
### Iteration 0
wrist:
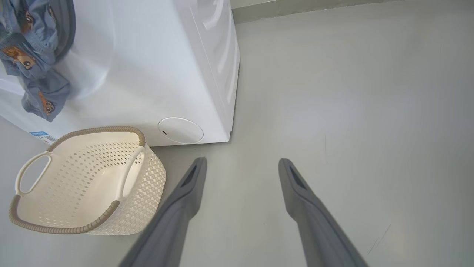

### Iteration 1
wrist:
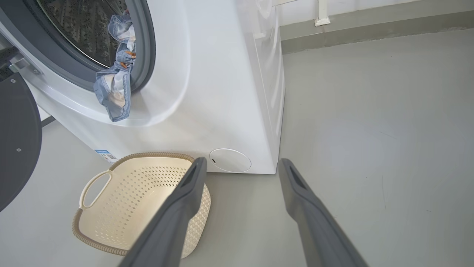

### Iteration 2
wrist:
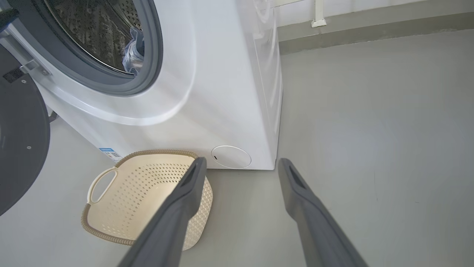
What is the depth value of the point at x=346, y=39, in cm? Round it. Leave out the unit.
83
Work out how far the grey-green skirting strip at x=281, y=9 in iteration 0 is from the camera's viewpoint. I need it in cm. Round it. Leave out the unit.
82
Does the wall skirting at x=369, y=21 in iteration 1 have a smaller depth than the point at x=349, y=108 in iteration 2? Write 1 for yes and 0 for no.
0
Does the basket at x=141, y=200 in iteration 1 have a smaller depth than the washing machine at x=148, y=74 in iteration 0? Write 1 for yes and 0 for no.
0
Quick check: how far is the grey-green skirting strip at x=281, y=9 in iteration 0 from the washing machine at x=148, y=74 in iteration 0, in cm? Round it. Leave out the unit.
77
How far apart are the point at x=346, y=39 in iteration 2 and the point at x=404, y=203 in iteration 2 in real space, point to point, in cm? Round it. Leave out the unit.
76
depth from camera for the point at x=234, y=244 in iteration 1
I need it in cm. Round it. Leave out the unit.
40
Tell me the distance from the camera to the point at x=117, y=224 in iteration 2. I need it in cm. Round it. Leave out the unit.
49
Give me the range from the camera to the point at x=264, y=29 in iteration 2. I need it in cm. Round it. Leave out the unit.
37
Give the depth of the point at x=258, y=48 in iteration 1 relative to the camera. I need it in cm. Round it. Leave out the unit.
29
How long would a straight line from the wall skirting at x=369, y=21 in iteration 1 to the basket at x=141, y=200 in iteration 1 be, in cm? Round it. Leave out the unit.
114
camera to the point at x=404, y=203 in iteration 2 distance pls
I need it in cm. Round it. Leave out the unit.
36
